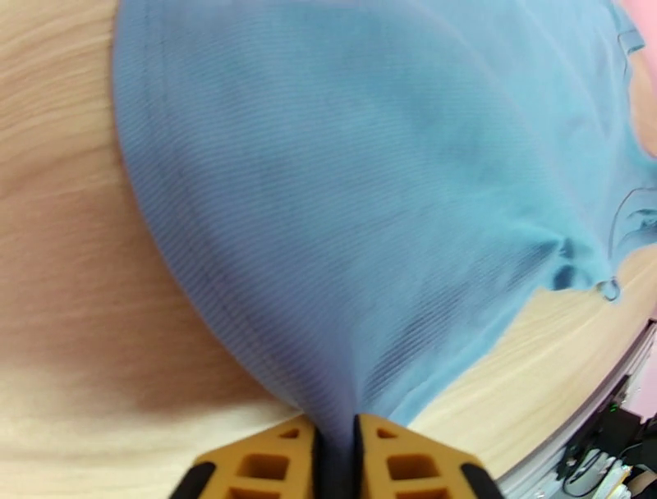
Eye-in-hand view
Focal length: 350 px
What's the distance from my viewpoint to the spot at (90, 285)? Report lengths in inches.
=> 3.3 inches
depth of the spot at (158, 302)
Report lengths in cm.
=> 9.4 centimeters
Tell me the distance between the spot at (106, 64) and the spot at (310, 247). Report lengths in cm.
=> 9.2 centimeters
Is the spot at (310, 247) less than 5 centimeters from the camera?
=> No
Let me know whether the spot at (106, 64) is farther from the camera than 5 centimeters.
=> Yes
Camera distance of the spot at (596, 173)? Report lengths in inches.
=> 7.3 inches
